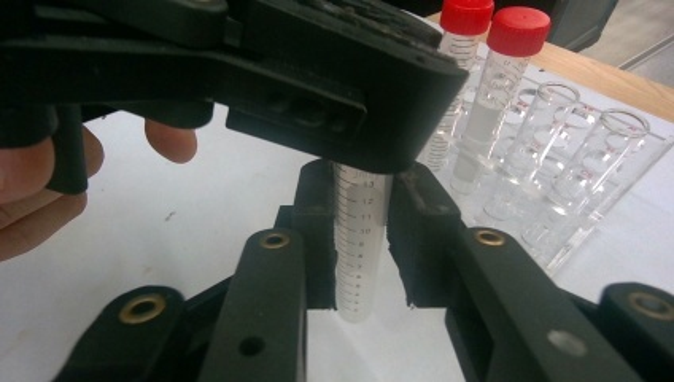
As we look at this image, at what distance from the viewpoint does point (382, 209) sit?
0.092m

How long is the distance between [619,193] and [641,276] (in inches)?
3.45

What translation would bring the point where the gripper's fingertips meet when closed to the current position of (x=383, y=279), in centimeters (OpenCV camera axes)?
(1.8, 4.5, 8.8)

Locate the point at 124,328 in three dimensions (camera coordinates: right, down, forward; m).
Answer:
(-0.033, 0.021, 0.053)

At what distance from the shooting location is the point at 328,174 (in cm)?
9.0

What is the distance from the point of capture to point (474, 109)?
0.163 metres

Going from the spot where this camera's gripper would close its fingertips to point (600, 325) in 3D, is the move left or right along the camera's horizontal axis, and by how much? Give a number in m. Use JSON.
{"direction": "right", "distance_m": 0.037}

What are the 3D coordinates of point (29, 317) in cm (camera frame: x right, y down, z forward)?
(-17.0, 7.0, 19.0)

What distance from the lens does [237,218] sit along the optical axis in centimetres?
23.2

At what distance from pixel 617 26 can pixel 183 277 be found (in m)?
2.570

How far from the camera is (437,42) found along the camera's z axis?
7.6 centimetres

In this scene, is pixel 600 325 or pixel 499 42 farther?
pixel 499 42

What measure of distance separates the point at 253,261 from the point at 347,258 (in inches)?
1.70

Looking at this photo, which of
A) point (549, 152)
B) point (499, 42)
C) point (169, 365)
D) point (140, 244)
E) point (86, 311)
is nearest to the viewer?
point (169, 365)

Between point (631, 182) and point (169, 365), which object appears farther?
point (631, 182)

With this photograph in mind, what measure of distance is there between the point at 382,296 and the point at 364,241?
107 mm

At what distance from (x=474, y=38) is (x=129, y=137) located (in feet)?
0.913

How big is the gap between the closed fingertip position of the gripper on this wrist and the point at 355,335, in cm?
9.6

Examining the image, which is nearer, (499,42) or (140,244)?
(499,42)

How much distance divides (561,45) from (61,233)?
1.784 m

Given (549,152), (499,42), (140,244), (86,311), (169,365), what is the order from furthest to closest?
(140,244)
(86,311)
(549,152)
(499,42)
(169,365)

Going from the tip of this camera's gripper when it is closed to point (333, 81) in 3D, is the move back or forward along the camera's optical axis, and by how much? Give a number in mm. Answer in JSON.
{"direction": "back", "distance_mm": 54}

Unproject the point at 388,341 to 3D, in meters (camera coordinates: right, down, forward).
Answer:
(0.027, 0.077, 0.177)

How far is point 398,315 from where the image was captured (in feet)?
0.609

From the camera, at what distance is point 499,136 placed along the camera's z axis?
174 millimetres

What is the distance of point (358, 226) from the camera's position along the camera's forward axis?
0.307ft

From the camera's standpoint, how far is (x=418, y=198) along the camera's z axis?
78mm
